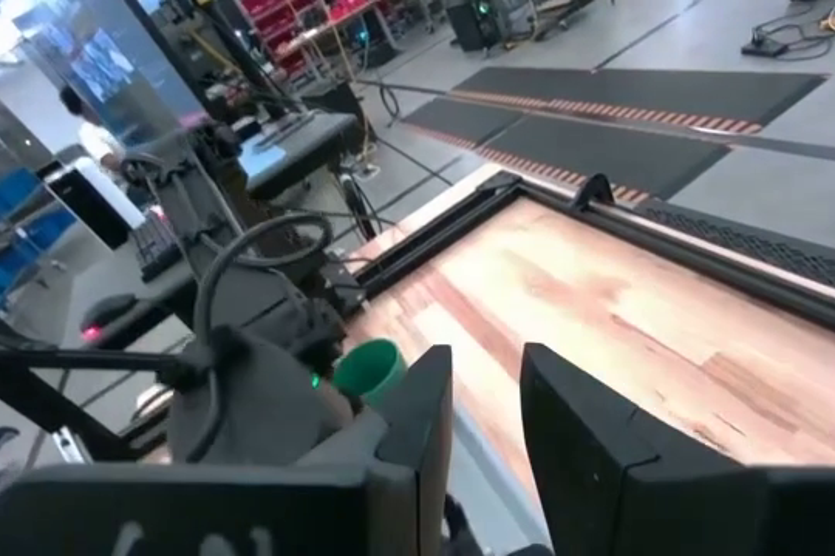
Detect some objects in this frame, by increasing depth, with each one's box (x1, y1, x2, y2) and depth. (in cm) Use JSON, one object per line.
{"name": "computer monitor", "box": [14, 0, 206, 147], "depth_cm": 111.3}
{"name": "black computer mouse", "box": [80, 293, 138, 337], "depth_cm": 111.9}
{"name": "black anti-fatigue mat", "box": [484, 116, 728, 199], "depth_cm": 267.0}
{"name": "black anti-fatigue mat", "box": [453, 66, 826, 133], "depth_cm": 277.2}
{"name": "black power adapter", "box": [741, 29, 789, 59], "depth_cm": 318.2}
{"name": "black anti-fatigue mat", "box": [402, 99, 523, 148], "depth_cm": 447.2}
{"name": "blue storage bin", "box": [25, 208, 76, 250], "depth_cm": 487.8}

